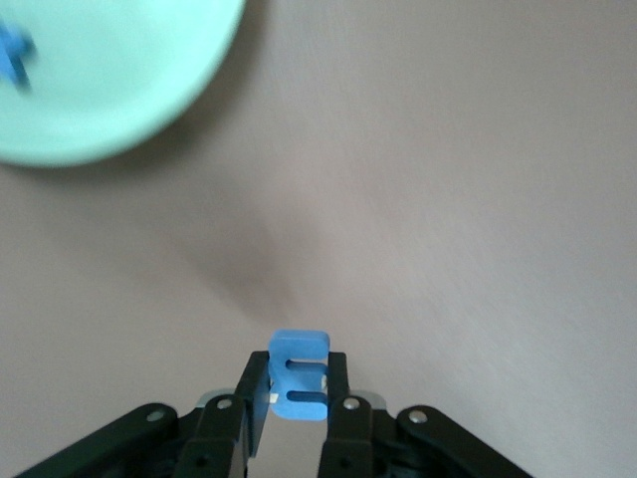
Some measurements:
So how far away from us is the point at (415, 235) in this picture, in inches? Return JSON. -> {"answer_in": 8.3}
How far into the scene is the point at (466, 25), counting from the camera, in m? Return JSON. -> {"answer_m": 0.193}
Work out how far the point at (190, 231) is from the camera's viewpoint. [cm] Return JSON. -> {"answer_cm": 20.9}
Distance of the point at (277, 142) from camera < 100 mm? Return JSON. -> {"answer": false}
